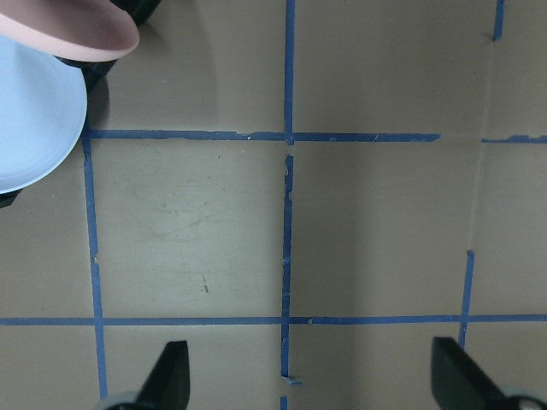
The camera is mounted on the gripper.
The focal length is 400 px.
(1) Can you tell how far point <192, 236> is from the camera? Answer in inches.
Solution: Point <192, 236> lies at roughly 19.6in from the camera.
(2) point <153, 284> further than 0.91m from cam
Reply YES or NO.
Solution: NO
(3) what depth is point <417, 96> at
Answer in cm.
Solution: Looking through the camera, point <417, 96> is about 47.3cm away.
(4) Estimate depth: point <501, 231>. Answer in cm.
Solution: From the viewpoint of this photo, point <501, 231> is 51.1cm away.
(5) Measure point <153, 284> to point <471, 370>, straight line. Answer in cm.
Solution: Point <153, 284> and point <471, 370> sit about 44.7cm from each other.
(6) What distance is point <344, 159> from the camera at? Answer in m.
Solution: From the viewpoint of this photo, point <344, 159> is 0.486m away.
